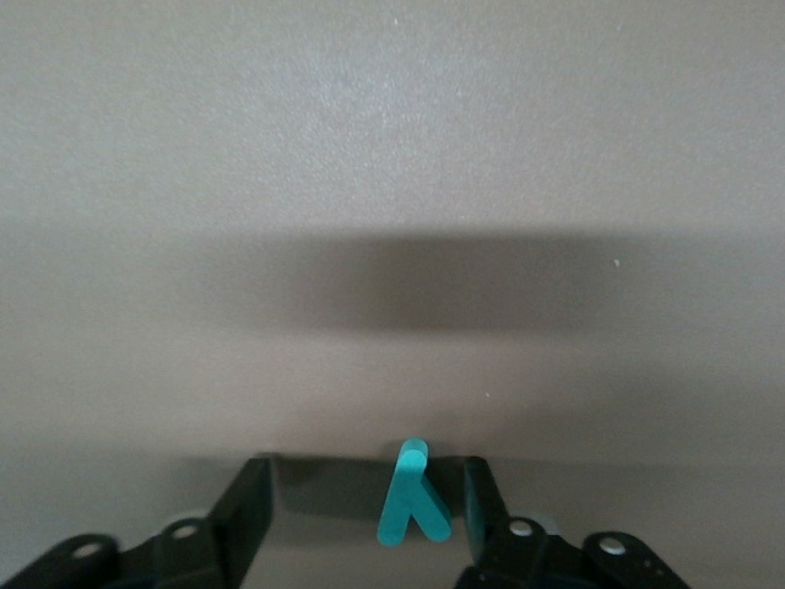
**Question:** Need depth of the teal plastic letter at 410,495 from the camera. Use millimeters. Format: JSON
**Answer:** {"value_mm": 148}

